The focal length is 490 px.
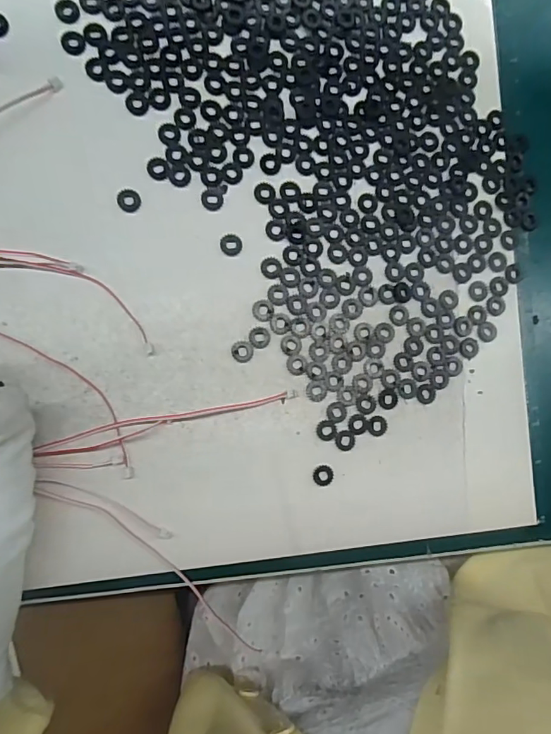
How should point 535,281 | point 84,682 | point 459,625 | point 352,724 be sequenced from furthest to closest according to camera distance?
point 84,682 → point 535,281 → point 459,625 → point 352,724

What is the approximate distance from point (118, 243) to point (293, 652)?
279mm

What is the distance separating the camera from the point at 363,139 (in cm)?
26.9

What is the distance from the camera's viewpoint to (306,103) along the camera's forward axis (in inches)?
10.54

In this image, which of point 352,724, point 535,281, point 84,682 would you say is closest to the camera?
point 352,724

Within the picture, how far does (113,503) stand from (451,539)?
6.72 inches

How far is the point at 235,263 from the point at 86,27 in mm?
128

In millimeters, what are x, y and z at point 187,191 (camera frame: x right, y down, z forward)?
(-41, -84, 259)

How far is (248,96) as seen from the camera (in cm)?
26.7

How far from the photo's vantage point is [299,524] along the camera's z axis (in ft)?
0.78

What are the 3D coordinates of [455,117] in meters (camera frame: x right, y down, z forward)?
(0.098, -0.132, 0.273)

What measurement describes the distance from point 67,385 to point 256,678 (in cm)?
23.3

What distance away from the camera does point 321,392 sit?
24.8cm

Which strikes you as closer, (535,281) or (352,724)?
(352,724)

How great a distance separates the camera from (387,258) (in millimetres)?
261

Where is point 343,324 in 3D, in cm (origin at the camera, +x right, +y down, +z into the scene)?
(3.6, -2.0, 25.4)

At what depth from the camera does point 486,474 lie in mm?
248

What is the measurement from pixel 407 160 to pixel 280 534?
205 mm

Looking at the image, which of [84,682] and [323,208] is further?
[84,682]

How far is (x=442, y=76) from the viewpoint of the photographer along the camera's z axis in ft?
0.90

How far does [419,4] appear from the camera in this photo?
279 mm

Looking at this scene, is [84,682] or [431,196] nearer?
[431,196]

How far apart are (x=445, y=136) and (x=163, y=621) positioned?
1.280 feet
